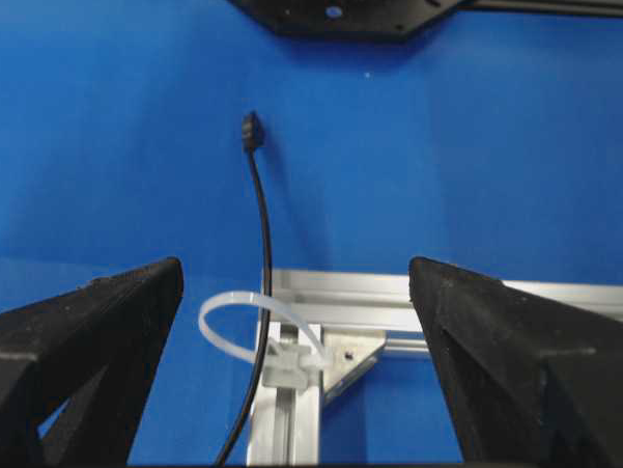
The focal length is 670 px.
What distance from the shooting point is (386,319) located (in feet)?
0.982

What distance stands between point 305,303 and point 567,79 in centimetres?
26.4

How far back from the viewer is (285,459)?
0.871ft

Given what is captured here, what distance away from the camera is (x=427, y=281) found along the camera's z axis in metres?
0.140

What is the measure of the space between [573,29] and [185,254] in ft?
1.073

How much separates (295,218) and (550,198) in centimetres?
14.6

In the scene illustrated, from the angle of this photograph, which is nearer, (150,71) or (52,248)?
(52,248)

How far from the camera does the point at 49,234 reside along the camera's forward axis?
13.99 inches

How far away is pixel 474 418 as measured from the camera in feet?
0.398

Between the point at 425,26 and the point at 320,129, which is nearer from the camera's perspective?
the point at 320,129

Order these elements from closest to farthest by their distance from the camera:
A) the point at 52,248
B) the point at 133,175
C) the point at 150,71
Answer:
the point at 52,248
the point at 133,175
the point at 150,71

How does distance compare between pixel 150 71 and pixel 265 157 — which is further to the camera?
pixel 150 71

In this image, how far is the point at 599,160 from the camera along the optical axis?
1.334 ft

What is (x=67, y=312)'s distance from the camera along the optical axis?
0.361 ft

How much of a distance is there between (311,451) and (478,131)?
0.238 metres

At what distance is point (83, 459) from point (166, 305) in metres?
0.037

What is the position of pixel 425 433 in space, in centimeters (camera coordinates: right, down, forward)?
(5.1, 8.8, 29.9)

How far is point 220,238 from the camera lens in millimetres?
359

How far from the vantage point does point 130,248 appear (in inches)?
13.86

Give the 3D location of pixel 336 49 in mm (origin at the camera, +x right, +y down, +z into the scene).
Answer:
(17, -125, 459)

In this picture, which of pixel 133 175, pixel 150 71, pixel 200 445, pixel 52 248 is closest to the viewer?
pixel 200 445

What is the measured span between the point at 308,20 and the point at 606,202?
22.1cm

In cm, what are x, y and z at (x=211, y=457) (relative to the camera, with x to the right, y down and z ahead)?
(-4.3, 9.6, 28.8)
